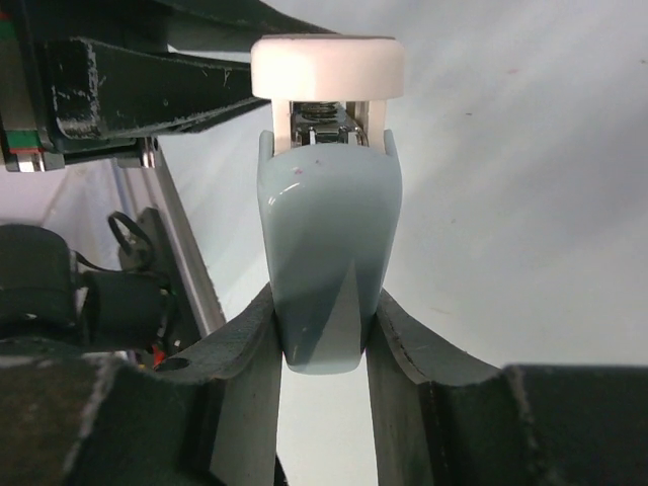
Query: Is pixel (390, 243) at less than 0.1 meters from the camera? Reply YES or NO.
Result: YES
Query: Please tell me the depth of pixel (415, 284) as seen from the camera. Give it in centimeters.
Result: 21
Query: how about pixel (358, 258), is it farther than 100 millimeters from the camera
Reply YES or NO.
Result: NO
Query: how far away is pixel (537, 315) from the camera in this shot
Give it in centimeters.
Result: 17
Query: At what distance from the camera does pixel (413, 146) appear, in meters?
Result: 0.22
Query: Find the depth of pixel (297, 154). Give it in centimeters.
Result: 8
